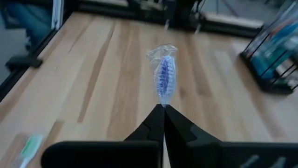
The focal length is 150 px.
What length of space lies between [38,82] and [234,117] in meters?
0.399

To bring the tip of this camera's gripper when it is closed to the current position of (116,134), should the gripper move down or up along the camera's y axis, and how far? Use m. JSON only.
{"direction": "down", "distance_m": 0.065}

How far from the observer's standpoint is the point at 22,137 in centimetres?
22.3

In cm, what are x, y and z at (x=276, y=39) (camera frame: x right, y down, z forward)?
(32.1, -11.3, 37.7)

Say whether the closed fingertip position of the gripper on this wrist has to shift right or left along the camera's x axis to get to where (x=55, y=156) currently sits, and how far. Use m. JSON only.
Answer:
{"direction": "left", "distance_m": 0.032}

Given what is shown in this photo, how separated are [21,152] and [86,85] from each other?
0.144 metres

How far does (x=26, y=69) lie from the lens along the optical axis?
1.001 feet

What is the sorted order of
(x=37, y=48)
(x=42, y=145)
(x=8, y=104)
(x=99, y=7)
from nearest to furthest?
(x=42, y=145)
(x=8, y=104)
(x=37, y=48)
(x=99, y=7)

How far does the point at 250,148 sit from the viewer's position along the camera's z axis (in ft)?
0.112

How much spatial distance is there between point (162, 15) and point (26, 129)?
18.87 inches

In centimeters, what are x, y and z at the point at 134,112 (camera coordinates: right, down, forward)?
(-2.6, 5.2, 28.2)

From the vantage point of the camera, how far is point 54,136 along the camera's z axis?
231mm

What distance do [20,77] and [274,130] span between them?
0.515 metres

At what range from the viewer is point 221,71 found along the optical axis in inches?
15.81

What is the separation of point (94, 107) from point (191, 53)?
0.991 ft

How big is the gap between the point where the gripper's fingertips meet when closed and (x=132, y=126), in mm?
167

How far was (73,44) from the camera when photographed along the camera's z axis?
0.380 meters

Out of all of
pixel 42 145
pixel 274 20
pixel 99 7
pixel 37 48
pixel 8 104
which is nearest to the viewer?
pixel 42 145

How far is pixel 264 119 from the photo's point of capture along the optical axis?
31.8 centimetres

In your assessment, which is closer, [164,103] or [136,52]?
[164,103]

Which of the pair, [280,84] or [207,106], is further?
[280,84]

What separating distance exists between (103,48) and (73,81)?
126 millimetres

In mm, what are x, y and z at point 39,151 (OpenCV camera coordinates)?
(-157, 97, 214)

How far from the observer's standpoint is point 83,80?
311 mm

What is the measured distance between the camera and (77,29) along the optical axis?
427 mm

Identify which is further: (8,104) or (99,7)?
(99,7)

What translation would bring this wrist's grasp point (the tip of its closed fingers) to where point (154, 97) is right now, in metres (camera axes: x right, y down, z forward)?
(0.001, 0.008, 0.203)
